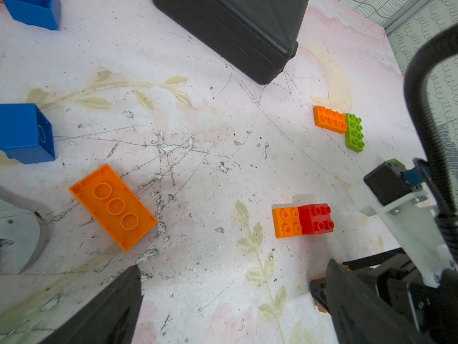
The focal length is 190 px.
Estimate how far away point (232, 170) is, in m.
0.227
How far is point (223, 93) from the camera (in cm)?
25.5
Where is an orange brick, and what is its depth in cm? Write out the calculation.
Position in the image: (127, 220)
Opposite edges: (87, 176), (142, 236)
Span in pixels = √((142 − 87)² + (236 − 176)²) = 81 px
True span ≈ 6.3 cm
Distance = focal length × true span ÷ span in pixels = 190 × 6.3 ÷ 81 = 14.8 cm
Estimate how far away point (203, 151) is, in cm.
21.9
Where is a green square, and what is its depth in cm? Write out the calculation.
Position in the image: (354, 135)
Opposite edges: (352, 114), (355, 151)
Span in pixels = √((355 − 352)² + (151 − 114)²) = 37 px
True span ≈ 6.4 cm
Distance = focal length × true span ÷ span in pixels = 190 × 6.4 ÷ 37 = 32.9 cm
